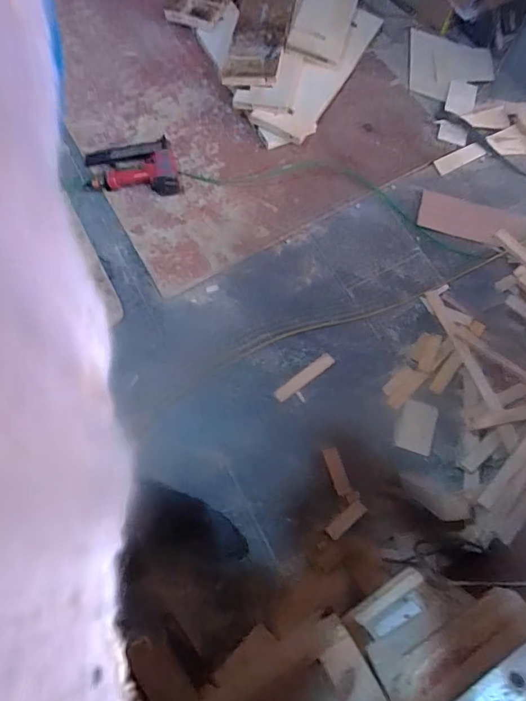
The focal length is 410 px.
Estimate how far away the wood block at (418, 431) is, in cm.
121.9
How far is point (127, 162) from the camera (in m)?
1.397
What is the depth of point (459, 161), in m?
1.489
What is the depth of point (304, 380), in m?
1.271
